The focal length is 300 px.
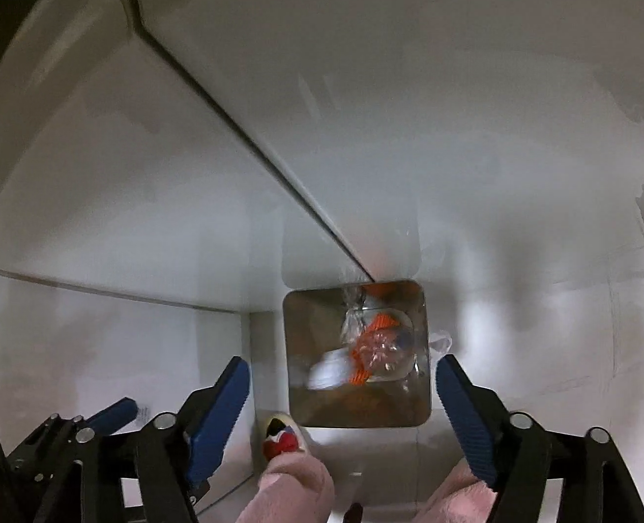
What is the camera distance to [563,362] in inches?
21.19

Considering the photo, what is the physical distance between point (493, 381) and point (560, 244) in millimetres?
507

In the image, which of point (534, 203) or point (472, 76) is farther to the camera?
point (534, 203)

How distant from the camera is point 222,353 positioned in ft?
2.10

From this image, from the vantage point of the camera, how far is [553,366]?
546 mm

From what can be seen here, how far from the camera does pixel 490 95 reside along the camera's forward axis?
72 mm

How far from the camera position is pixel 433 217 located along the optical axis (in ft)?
0.57

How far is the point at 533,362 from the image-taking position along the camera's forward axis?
567 mm

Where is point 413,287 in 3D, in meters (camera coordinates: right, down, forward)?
(0.116, 0.033, 0.372)

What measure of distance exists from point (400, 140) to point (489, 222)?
0.12 metres

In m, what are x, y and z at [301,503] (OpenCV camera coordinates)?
(-0.043, 0.414, 0.398)

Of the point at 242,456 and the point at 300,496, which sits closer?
the point at 300,496

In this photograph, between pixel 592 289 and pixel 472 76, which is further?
pixel 592 289

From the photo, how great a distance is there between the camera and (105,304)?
0.36 m

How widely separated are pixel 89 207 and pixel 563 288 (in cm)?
84.5

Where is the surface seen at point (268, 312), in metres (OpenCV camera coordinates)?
(-0.141, 0.132, 0.780)

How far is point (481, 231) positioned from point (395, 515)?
0.81 m

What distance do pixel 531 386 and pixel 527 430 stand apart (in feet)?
2.36

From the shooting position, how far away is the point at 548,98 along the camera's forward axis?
0.215ft

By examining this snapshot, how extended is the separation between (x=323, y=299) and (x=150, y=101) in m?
0.35

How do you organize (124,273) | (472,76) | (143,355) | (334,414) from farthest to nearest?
(143,355) → (334,414) → (124,273) → (472,76)

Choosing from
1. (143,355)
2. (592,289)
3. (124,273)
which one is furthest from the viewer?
(592,289)

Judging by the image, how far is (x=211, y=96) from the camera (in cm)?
7.5
